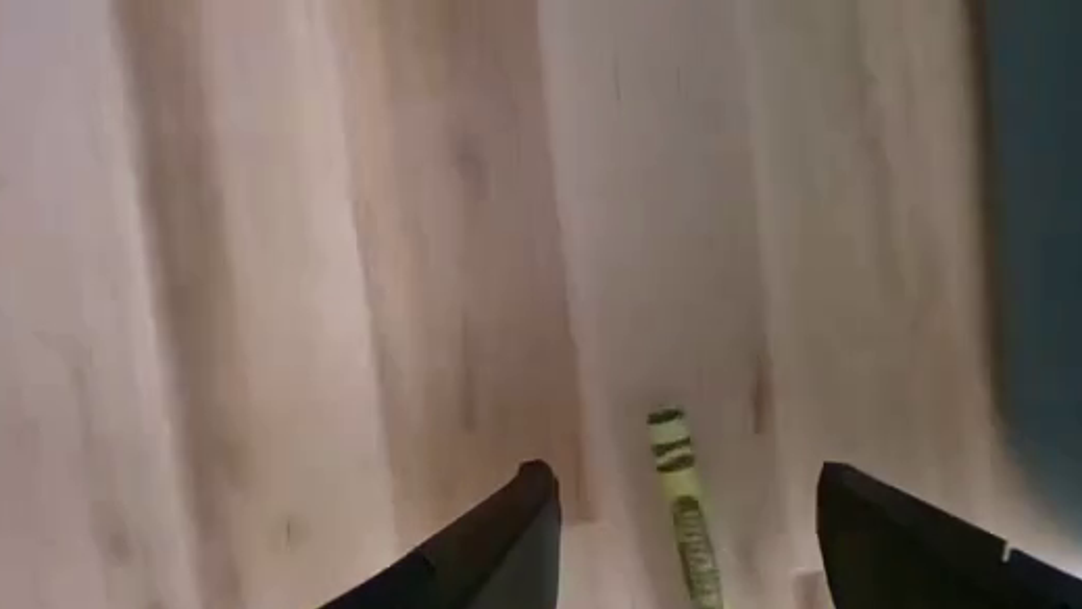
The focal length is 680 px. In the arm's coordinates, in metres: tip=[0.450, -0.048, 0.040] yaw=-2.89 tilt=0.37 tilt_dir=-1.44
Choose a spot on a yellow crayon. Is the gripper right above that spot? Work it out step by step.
Yellow crayon: at (697, 564)
Going straight down, the gripper lands at: (674, 460)
Error right in the image ≈ 0.006 m
Error up in the image ≈ -0.022 m
Image right, in the arm's axes = (cos(yaw), sin(yaw)) = (cos(-2.89), sin(-2.89)) = (-0.969, -0.249)
Image up, in the arm's axes = (-sin(yaw), cos(yaw)) = (0.249, -0.969)
Move = error right × image right + error up × image up = 0.006 × (-0.969, -0.249) + (-0.022) × (0.249, -0.969) = (-0.011, 0.020) m
Goal = tip + move = (0.450, -0.048) + (-0.011, 0.020) = (0.439, -0.028) m
Length of the move = √((-0.011)² + 0.020²) = 0.023 m
Lined up (within 0.02 m)? 0.023 ≥ 0.02, so no
